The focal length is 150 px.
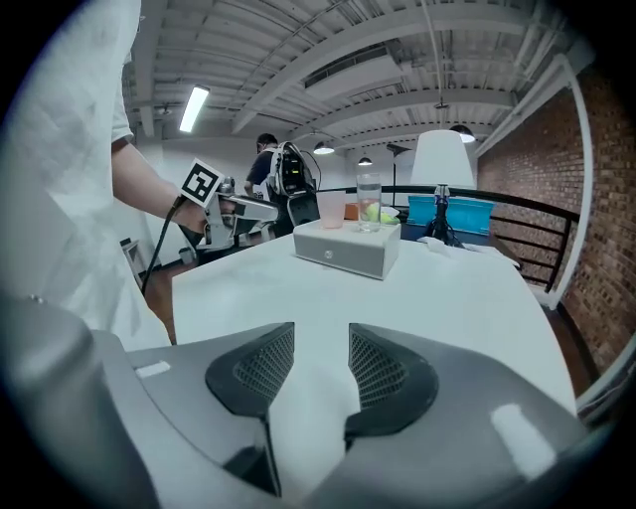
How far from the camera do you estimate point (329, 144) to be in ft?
10.750

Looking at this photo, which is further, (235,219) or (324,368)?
(235,219)

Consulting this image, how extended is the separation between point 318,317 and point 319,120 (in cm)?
471.1

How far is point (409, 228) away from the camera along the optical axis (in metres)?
0.635

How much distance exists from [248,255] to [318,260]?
24.7cm

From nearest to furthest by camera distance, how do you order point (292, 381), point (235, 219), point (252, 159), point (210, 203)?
point (292, 381) → point (210, 203) → point (235, 219) → point (252, 159)

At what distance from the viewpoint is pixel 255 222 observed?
29.4cm

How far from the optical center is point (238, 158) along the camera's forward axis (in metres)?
3.092

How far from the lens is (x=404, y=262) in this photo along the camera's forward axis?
0.333 meters

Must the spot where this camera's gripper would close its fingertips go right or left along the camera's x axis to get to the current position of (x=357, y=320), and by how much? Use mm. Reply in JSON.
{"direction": "right", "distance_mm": 59}

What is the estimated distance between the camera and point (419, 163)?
0.395 meters

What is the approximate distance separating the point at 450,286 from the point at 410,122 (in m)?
5.406

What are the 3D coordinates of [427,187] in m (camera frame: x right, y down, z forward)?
(1.068, -0.637, 1.233)

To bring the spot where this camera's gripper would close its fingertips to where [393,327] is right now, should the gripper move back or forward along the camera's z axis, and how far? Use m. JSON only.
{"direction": "forward", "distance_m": 0.069}

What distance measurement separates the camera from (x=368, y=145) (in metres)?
4.774

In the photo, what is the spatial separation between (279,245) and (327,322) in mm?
392

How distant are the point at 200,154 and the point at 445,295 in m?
4.271

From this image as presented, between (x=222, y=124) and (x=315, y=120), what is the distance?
239.5 cm

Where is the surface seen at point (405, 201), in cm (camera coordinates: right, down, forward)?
(253.4, -148.6, 395.4)

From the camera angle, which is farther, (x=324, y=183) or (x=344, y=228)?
(x=324, y=183)

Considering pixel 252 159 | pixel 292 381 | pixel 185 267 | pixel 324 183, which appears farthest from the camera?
pixel 324 183

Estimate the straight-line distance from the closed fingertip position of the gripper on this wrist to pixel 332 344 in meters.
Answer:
0.086

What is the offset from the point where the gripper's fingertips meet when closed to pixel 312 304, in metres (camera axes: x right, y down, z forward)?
(-0.005, 0.033, 0.129)

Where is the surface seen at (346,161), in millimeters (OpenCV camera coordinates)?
(1060, -3610, 5442)

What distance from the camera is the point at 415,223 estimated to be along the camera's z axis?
673 millimetres

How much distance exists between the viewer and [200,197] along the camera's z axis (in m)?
0.206

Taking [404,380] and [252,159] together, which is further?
[252,159]
